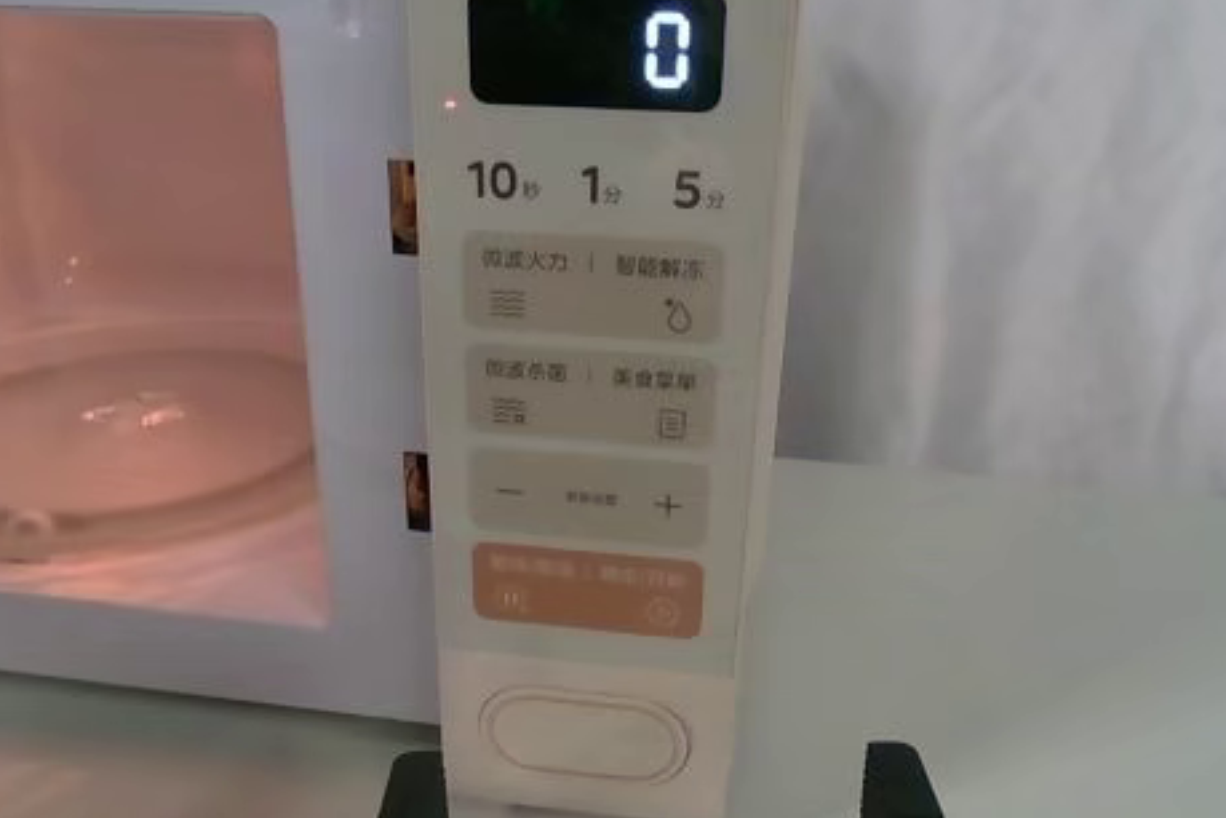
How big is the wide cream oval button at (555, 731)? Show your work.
True size ≈ 5.7 cm
Edge pixels: (480, 722), (687, 747)
Size in pixels = √((687 - 480)² + (747 - 722)²) = 209 px
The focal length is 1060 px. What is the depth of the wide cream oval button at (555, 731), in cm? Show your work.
Depth = focal length × true size / size in pixels = 1060 × 5.7 / 209 = 28.9 cm
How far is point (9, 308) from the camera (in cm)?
54.5
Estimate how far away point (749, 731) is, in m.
0.354
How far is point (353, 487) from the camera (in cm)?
26.6
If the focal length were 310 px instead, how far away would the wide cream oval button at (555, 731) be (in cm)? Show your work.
Depth = focal length × true size / size in pixels = 310 × 5.7 / 209 = 8.5 cm
